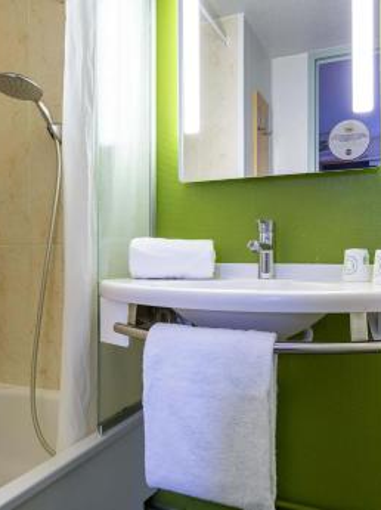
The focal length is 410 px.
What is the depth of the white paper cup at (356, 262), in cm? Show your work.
Opposite edges: (356, 248), (356, 282)
Actual size ≈ 8.4 cm
Size in the image = 282 - 248 = 34 px
Distance = focal length · actual size / size in the image = 410 · 8.4 / 34 = 101.3 cm
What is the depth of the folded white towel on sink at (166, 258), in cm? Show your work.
Opposite edges: (128, 257), (216, 258)
Actual size ≈ 23.1 cm
Size in the image = √((216 - 128)² + (258 - 257)²) = 88 px
Distance = focal length · actual size / size in the image = 410 · 23.1 / 88 = 107.6 cm
